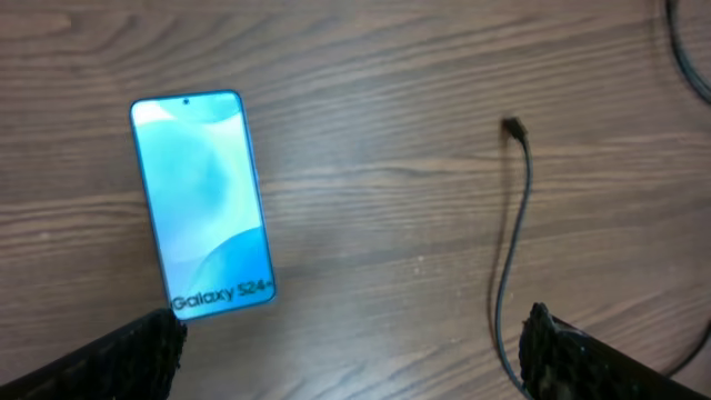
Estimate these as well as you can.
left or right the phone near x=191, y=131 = Left
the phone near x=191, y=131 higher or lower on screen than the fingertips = Higher
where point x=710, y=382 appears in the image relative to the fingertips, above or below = Below
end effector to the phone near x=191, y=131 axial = 18.1 centimeters
